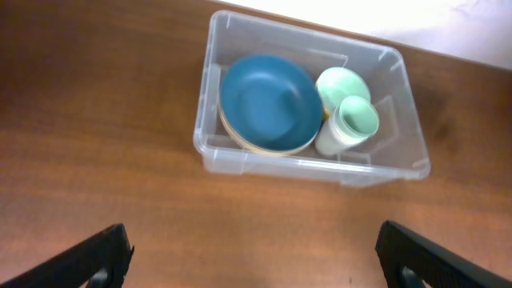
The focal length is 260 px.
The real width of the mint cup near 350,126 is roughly 2.7 inches.
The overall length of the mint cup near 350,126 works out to 5.0 inches.
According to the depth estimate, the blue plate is 21.1 inches from the camera.
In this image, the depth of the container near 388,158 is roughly 20.1 inches.
